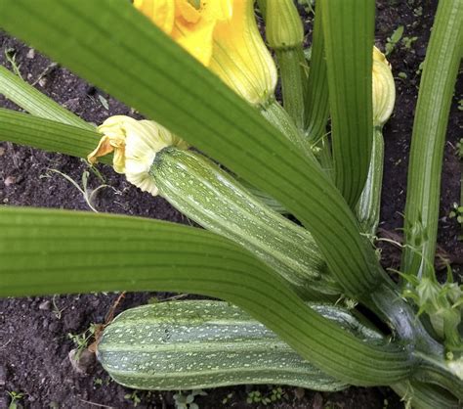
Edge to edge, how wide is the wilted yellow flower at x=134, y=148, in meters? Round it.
I'd estimate 0.04 m.
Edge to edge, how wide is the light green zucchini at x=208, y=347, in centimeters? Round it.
About 6 cm, judging by the image.
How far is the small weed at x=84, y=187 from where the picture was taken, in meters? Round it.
That's 0.83 m.
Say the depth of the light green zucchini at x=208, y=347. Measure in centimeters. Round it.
Roughly 65 cm from the viewpoint.
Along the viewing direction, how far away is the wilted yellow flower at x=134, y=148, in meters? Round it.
Approximately 0.66 m.
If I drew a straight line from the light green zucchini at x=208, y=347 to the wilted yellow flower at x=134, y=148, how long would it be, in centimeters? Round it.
I get 15 cm.
